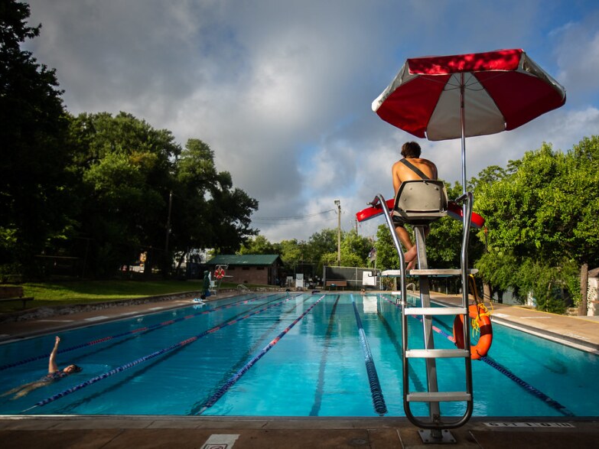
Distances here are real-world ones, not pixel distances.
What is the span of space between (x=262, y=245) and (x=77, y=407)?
6667 cm

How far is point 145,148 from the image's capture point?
36.7 meters

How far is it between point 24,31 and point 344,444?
13132 millimetres

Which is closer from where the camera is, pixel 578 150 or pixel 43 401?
pixel 43 401

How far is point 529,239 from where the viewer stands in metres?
14.1

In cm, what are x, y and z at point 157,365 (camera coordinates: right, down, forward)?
(-273, 272, 731)

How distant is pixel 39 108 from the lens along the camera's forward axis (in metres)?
11.0

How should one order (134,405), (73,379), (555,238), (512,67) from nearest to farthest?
(512,67)
(134,405)
(73,379)
(555,238)

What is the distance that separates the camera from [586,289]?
14.5 m

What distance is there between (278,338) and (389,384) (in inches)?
170

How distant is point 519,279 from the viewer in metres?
19.7

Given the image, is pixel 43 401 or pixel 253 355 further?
pixel 253 355

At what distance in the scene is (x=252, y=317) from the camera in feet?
48.8

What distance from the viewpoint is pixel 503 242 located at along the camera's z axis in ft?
50.7

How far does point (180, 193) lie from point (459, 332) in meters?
39.5

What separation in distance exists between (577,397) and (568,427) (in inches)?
125

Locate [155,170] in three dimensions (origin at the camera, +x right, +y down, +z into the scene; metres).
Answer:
(-14.05, -5.22, 36.96)

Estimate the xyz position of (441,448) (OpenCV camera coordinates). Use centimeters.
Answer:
(95, 151, 256)

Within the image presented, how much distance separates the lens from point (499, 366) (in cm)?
736

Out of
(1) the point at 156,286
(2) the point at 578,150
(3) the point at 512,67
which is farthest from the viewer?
(1) the point at 156,286

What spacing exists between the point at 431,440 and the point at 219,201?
1881 inches

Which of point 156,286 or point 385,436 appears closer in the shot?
point 385,436

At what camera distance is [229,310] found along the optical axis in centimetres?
1695
